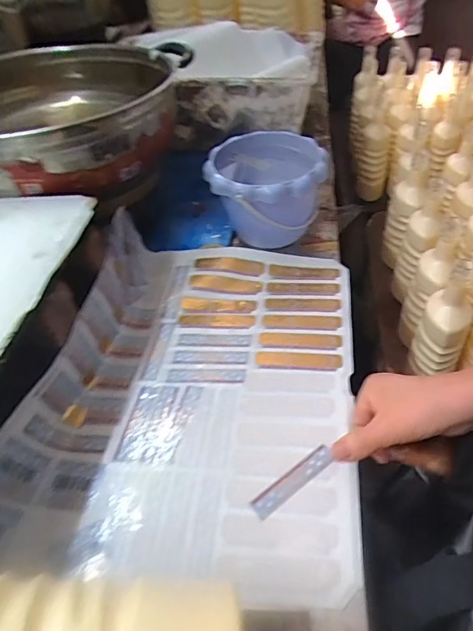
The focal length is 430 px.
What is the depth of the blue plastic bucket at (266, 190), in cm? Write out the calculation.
Edges: (202, 174), (328, 174)
Actual size ≈ 17.8 cm
Apparent size = 328 − 202 = 126 px
Depth = focal length × actual size / apparent size = 430 × 17.8 / 126 = 60.7 cm
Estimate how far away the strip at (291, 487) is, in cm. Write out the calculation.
Edges: (254, 513), (331, 449)
Actual size ≈ 8.8 cm
Apparent size = √((331 − 254)² + (513 − 449)²) = 100 px
Depth = focal length × actual size / apparent size = 430 × 8.8 / 100 = 37.8 cm
